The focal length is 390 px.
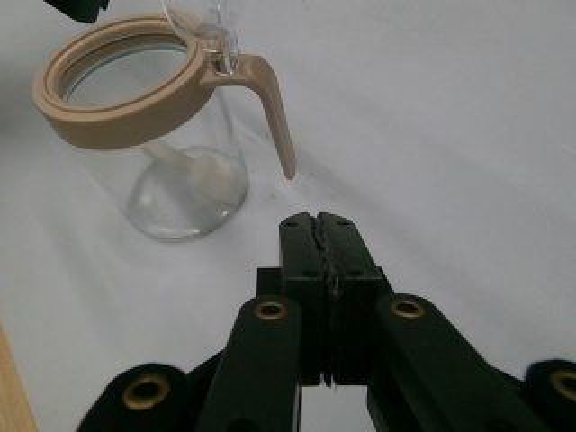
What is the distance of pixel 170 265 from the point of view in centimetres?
21.5

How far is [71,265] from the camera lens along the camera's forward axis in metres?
0.222

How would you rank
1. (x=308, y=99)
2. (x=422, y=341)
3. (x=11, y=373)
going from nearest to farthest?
(x=422, y=341) < (x=11, y=373) < (x=308, y=99)

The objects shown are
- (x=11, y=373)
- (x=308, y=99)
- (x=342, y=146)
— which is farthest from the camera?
(x=308, y=99)

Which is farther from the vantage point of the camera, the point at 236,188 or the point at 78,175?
the point at 78,175

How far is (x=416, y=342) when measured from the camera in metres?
0.061

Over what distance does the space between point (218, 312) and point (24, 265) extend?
12.5 cm

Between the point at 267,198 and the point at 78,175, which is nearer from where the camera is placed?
the point at 267,198

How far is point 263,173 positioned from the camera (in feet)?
0.808

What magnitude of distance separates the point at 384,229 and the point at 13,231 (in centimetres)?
22.6

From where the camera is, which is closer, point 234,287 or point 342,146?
point 234,287

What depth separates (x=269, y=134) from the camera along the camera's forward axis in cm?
26.7

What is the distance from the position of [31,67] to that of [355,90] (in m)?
0.292

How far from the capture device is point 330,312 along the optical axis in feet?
0.261

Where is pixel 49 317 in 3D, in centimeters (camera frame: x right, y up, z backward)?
(-12.7, -5.4, -20.4)

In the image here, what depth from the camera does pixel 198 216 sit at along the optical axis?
21.1 cm

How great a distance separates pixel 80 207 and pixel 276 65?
17.9 centimetres

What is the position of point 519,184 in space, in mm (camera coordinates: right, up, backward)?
(130, 18, -221)

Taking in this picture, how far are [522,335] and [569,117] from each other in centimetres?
15.2

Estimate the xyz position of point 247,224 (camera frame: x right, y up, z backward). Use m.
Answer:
(-0.023, -0.005, -0.225)

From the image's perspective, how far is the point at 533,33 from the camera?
29.8 centimetres

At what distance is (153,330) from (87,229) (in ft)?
0.277

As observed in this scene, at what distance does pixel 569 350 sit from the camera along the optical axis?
6.71 inches
